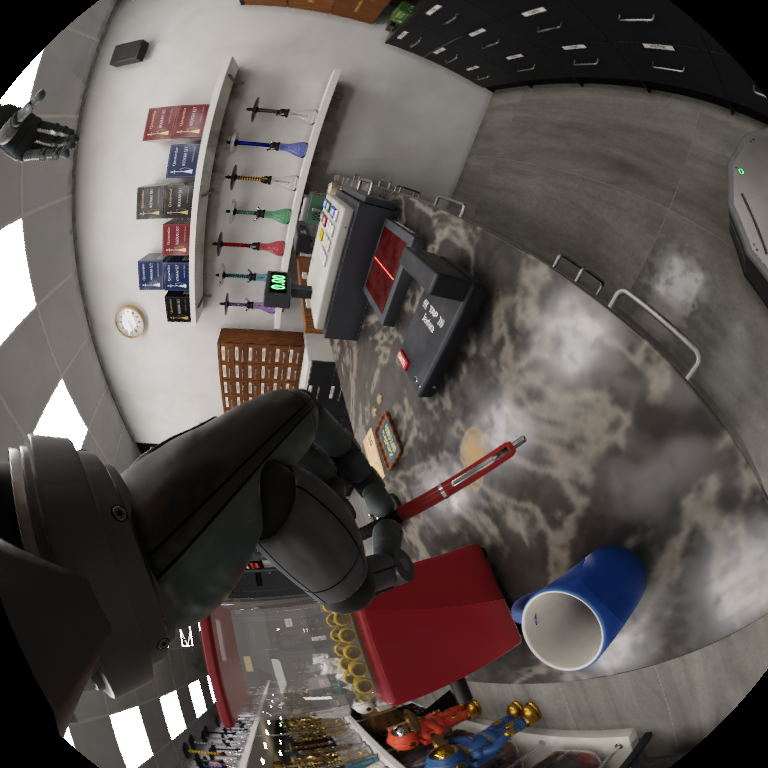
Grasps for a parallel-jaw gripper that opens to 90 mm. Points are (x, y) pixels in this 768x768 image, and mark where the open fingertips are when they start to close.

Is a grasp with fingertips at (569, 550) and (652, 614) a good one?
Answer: No

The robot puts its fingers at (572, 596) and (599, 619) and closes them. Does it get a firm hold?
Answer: No

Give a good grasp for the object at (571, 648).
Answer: [[546, 579], [615, 646]]

